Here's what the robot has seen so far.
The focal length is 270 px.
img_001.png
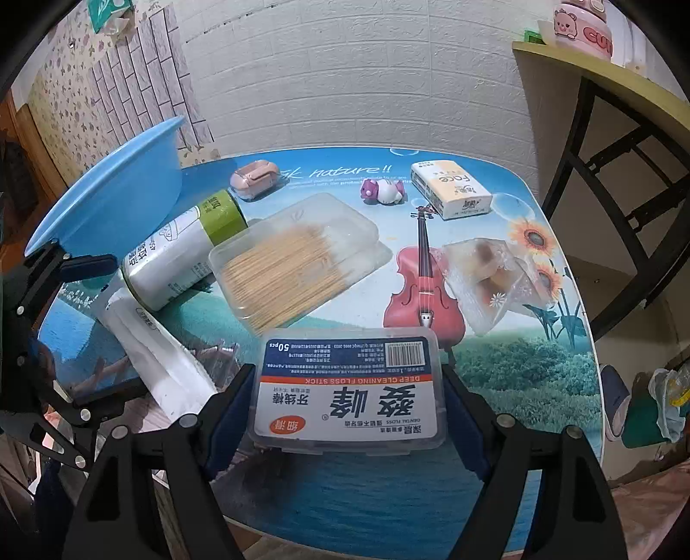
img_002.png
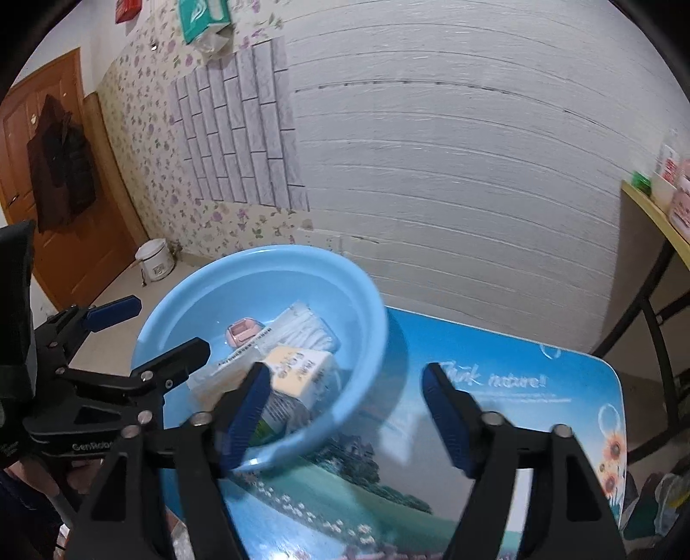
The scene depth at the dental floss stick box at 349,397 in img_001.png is 96 mm.
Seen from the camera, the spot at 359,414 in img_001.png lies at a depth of 91 mm.
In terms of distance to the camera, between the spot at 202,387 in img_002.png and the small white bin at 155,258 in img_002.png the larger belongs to the small white bin at 155,258 in img_002.png.
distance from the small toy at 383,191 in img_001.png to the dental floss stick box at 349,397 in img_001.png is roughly 160 mm
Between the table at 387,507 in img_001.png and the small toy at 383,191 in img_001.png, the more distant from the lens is the small toy.
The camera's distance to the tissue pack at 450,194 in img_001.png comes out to 179 mm.
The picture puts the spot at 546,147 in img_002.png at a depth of 385 mm.
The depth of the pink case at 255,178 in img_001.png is 216 mm.
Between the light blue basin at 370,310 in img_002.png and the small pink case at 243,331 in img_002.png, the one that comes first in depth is the light blue basin.
